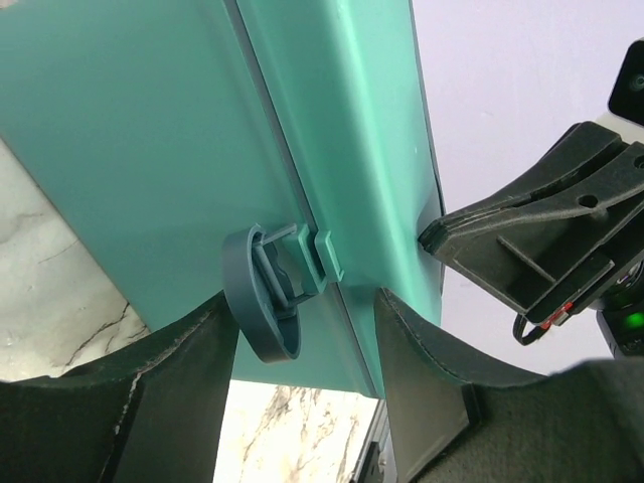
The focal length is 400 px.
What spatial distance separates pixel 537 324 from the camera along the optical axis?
20.8 cm

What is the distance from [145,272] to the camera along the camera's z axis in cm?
19.0

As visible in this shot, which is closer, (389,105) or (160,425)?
(160,425)

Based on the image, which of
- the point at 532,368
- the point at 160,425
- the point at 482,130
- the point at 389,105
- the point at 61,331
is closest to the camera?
the point at 160,425

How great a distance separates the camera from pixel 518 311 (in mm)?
209

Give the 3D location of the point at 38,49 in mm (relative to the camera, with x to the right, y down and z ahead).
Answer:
(-101, -69, 138)

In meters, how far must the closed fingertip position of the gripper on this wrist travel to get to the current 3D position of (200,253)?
0.06

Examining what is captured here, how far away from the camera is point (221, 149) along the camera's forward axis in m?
0.14

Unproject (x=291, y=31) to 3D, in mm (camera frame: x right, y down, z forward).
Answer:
(-10, -61, 112)

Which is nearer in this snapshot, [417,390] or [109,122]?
[417,390]

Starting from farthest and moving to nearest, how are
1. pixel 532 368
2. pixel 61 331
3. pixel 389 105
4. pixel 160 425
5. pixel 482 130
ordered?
1. pixel 532 368
2. pixel 482 130
3. pixel 61 331
4. pixel 389 105
5. pixel 160 425

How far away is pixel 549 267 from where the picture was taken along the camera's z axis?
0.20 m

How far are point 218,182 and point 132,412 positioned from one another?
9.7 centimetres

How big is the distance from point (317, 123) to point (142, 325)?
0.16m

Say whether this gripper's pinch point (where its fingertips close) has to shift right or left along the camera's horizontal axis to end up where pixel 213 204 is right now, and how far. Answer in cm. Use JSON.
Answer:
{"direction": "left", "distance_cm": 3.7}

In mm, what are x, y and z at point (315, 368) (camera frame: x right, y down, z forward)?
(-5, 63, 202)

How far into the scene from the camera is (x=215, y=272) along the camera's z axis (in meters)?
0.17

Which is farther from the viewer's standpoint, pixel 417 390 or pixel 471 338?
pixel 471 338

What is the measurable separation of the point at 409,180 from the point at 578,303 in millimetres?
119

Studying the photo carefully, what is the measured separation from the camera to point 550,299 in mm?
206

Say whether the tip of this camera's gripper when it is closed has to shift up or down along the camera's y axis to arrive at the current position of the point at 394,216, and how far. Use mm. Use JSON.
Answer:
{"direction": "up", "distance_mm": 30}

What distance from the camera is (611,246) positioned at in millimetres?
202

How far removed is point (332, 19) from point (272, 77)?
24 mm

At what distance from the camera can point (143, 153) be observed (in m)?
0.15

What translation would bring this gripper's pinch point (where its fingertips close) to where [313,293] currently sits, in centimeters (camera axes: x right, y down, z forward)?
(0.2, -0.1, 0.1)

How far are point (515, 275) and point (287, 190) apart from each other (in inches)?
5.28

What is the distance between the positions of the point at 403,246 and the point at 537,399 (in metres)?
0.11
